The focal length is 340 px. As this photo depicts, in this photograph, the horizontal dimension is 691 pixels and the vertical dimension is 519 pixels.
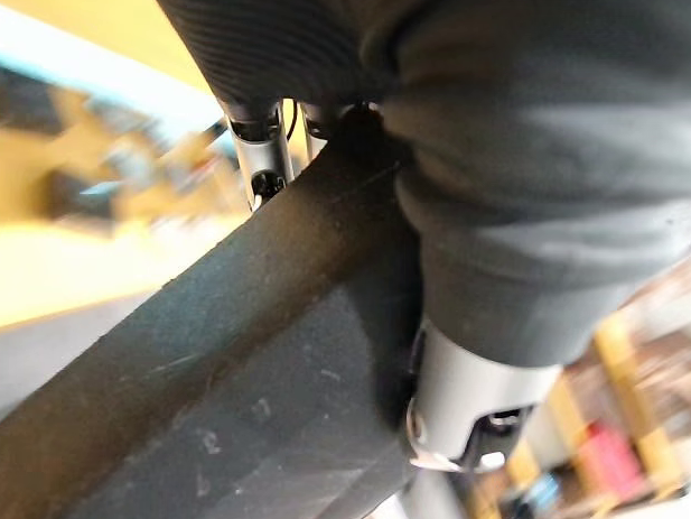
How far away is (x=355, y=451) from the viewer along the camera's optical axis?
8.5 cm

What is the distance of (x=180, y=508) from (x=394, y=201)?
3.24 inches

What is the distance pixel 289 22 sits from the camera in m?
0.063

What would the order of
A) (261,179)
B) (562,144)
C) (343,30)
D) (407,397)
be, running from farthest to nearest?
(261,179) → (407,397) → (343,30) → (562,144)

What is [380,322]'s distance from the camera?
7.3cm

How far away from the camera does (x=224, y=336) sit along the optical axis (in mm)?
76

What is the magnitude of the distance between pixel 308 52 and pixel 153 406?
8.2cm

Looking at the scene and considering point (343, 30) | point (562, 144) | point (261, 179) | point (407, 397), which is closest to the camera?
point (562, 144)

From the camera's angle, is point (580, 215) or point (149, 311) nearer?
point (580, 215)

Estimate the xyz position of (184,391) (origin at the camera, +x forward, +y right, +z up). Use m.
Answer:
(0.073, -0.034, -0.028)

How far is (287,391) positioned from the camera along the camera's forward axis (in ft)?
0.239

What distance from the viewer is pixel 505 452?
0.232ft

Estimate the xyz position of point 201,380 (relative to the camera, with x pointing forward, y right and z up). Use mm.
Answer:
(72, -31, -26)

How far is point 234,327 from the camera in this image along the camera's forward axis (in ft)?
0.249

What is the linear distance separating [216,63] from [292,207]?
0.036m

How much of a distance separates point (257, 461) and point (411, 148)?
7.5 centimetres

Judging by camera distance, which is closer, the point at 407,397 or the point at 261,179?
the point at 407,397

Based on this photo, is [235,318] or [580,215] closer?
[580,215]

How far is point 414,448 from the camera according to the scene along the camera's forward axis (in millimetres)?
83

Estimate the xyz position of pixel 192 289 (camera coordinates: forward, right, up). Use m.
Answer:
(0.091, -0.041, -0.008)

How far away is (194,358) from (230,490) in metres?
0.031

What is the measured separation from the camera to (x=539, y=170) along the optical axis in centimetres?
4.4

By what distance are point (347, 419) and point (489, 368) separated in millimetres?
38
